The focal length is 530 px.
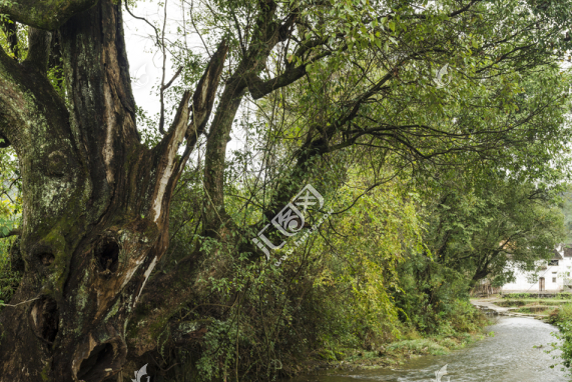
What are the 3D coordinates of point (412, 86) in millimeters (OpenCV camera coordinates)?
(1843, -1517, 7848)

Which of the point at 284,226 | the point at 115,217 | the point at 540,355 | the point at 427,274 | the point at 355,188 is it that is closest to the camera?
the point at 115,217

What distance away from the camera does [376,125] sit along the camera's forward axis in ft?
30.4

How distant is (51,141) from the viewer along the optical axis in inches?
263

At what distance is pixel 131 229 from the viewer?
623 centimetres

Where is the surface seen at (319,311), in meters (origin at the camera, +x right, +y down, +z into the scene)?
(0.74, 2.70, 11.71)

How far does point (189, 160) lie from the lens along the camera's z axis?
802 cm

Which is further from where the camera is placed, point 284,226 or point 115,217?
point 284,226

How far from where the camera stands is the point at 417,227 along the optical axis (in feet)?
41.8

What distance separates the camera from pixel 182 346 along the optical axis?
9288mm

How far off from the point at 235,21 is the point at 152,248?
312 centimetres

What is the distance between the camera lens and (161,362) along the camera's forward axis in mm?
9490

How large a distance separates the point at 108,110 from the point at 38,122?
851mm

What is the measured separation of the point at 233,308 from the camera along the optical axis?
8060 millimetres

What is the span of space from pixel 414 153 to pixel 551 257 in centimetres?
2036

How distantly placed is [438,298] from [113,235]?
716 inches

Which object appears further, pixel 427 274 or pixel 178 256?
pixel 427 274

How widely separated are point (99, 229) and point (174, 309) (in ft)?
5.39

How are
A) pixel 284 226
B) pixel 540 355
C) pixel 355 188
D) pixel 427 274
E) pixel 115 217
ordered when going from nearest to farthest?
pixel 115 217, pixel 284 226, pixel 355 188, pixel 540 355, pixel 427 274

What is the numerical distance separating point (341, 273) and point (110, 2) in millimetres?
7116

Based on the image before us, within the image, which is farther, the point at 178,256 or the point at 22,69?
the point at 178,256

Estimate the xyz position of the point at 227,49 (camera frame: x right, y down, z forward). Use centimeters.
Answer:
(-76, -184, 708)

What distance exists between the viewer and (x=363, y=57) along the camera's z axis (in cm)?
625
